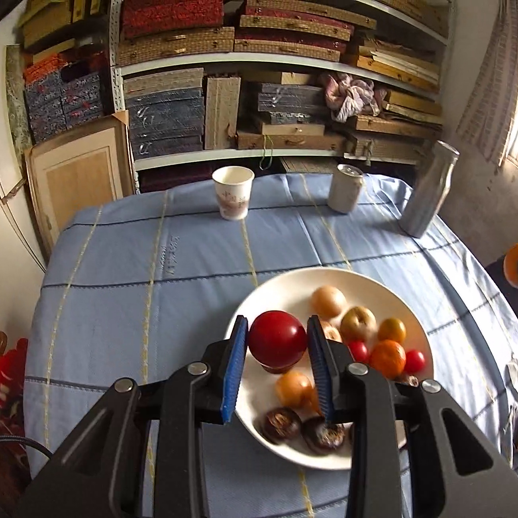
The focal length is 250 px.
Any idea how wide the can is? A rough figure will do. Use a full sentence.

In reality, the can is 63 millimeters wide.

I want the one farther from the camera, the blue striped cloth or the silver bottle. Use a full sentence.

When the blue striped cloth and the silver bottle are compared by camera distance, the farther is the silver bottle.

I'd like the distance from the camera to the paper cup. A rough figure will do. Use a full sentence.

Looking through the camera, the paper cup is about 397 millimeters away.

Work out which of the can and the red tomato is closer to the camera. Use a full sentence.

Measured from the camera, the closer of the can and the red tomato is the red tomato.

